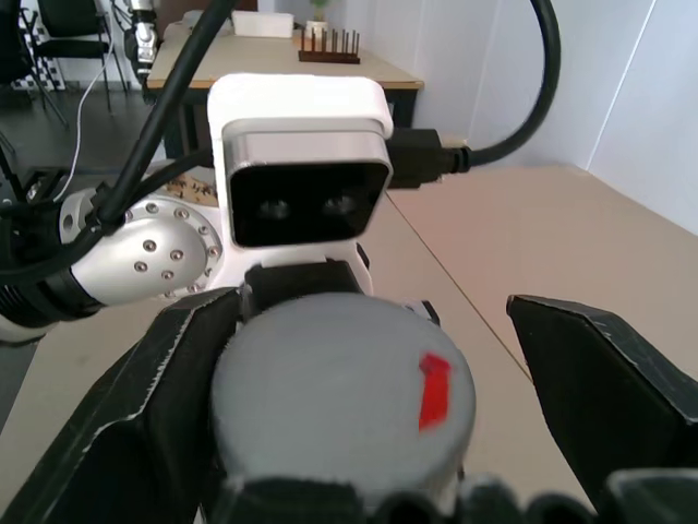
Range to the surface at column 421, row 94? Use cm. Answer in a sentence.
The estimated depth of the surface at column 421, row 94 from the camera is 117.1 cm.
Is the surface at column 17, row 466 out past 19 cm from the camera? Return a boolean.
True
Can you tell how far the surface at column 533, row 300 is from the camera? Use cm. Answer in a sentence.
The camera sees the surface at column 533, row 300 at a depth of 9.0 cm.
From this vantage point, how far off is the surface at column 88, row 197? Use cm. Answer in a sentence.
Along the camera's viewing axis, the surface at column 88, row 197 is 19.6 cm out.
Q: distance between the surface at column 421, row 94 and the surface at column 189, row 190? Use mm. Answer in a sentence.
Measured point to point, the surface at column 421, row 94 and the surface at column 189, row 190 are 1099 mm apart.
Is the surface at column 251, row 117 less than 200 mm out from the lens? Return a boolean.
True
